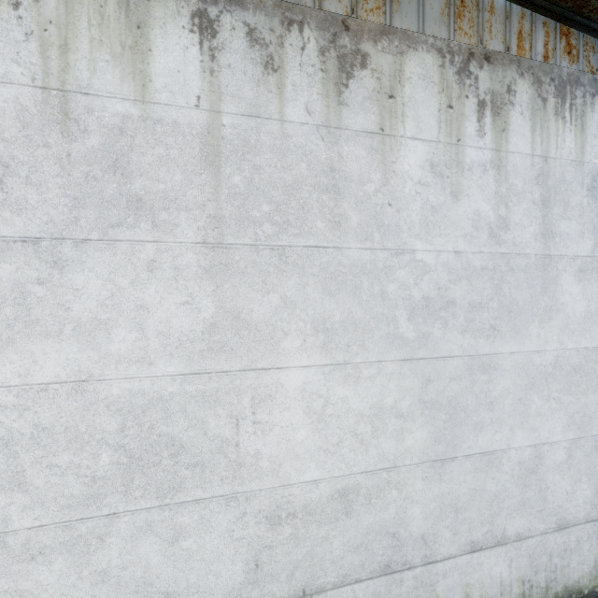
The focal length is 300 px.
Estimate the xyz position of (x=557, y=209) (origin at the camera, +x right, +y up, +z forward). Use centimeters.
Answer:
(371, 128, 430)

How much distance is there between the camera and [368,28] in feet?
11.6

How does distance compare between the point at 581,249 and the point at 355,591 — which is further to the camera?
the point at 581,249

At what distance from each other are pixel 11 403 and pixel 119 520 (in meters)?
1.53

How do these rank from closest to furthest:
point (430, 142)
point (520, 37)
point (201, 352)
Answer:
point (201, 352)
point (430, 142)
point (520, 37)

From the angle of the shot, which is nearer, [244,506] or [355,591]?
[244,506]

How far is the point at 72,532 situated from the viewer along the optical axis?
2881 mm

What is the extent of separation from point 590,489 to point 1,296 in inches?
312

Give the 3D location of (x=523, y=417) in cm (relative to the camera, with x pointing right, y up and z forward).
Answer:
(316, -166, 420)

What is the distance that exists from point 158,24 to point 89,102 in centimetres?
106

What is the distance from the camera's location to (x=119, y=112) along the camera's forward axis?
9.59ft

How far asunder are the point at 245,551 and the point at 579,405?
5.06 metres

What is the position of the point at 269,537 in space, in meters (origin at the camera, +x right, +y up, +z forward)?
(-0.33, -2.68, 3.35)

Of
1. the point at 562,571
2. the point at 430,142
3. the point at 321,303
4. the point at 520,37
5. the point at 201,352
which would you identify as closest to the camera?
the point at 201,352

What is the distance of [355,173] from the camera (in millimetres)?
3535

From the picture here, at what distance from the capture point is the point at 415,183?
373cm

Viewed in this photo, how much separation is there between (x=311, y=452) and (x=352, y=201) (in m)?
2.97

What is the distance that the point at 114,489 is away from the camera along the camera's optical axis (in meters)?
2.96

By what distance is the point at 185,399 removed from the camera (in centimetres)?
311

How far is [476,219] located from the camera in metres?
3.96

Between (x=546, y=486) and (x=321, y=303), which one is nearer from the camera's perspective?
(x=321, y=303)

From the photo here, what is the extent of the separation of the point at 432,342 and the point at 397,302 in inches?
28.3

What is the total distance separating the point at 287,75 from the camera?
332 centimetres
